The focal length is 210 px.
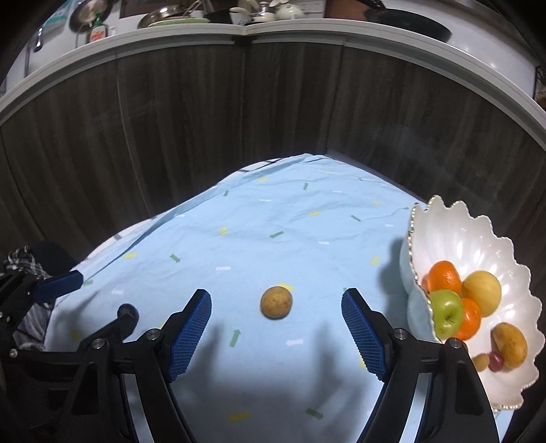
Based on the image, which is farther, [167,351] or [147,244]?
[147,244]

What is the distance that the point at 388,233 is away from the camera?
25.5 cm

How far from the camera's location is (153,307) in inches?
6.28

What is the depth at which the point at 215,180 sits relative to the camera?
83.2cm

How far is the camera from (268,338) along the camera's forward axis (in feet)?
0.51

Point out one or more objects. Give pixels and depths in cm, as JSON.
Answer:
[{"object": "brown fruit", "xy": [275, 302], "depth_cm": 16.1}, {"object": "white scalloped bowl", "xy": [454, 232], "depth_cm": 22.1}, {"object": "green apple", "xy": [446, 311], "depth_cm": 12.5}]

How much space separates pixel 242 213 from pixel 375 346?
21.1 cm

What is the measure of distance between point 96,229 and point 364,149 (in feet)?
2.81

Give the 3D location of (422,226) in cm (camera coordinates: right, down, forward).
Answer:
(17.1, -1.0, 20.3)

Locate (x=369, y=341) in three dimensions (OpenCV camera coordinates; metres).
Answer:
(0.040, 0.046, 0.076)

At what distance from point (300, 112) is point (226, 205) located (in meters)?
0.46

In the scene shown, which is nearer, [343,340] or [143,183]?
[343,340]

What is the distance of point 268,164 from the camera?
1.168ft

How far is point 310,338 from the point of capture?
16.0cm

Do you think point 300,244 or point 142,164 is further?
point 142,164

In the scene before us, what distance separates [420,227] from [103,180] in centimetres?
75.1

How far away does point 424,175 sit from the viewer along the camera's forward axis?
0.40m

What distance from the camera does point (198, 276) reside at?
189 millimetres
